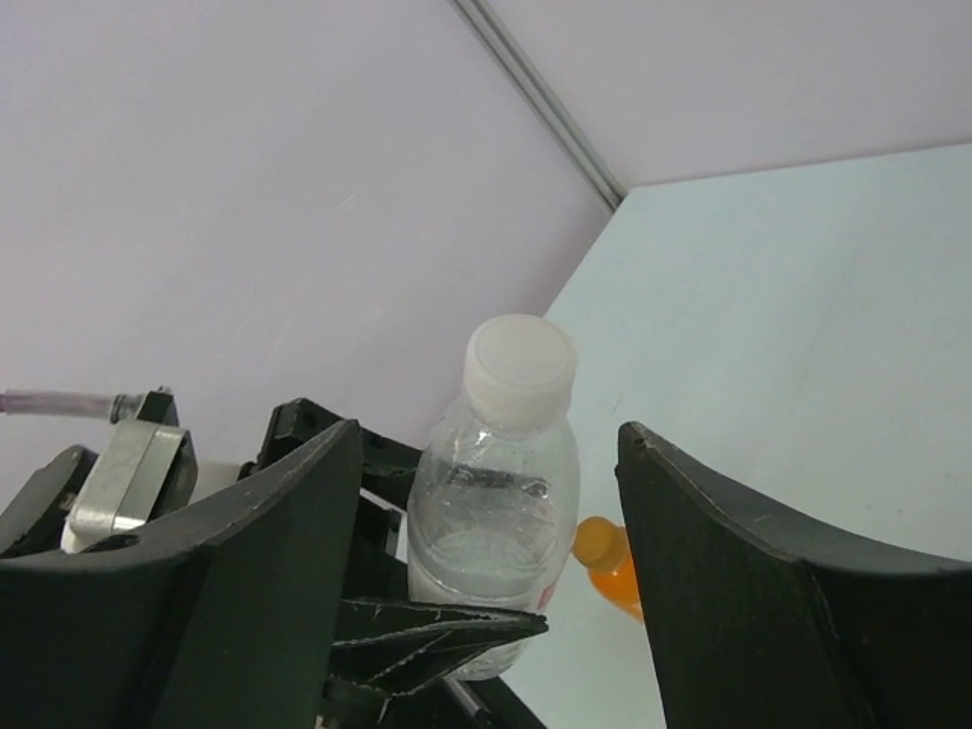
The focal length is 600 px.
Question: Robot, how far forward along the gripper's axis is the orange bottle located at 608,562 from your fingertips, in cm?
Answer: About 8.9 centimeters.

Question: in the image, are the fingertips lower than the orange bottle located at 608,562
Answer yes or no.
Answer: No.

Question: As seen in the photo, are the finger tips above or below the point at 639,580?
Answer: Above.

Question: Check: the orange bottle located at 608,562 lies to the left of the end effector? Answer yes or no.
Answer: No

